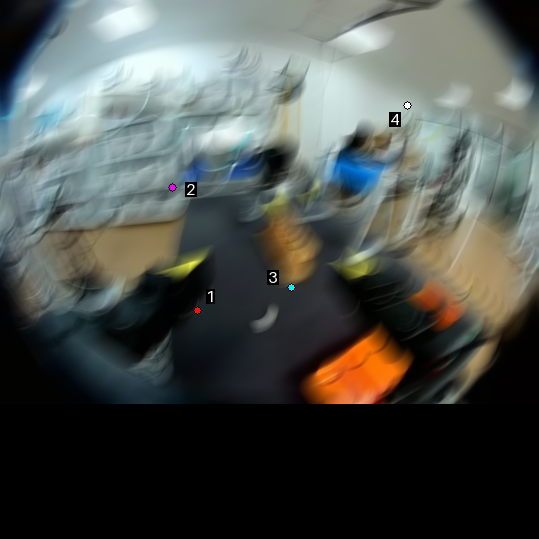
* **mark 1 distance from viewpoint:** 305 mm
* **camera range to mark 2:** 2144 mm
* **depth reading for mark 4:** 3315 mm
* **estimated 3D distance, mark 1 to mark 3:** 225 mm
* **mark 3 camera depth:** 385 mm
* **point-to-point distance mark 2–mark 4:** 5680 mm
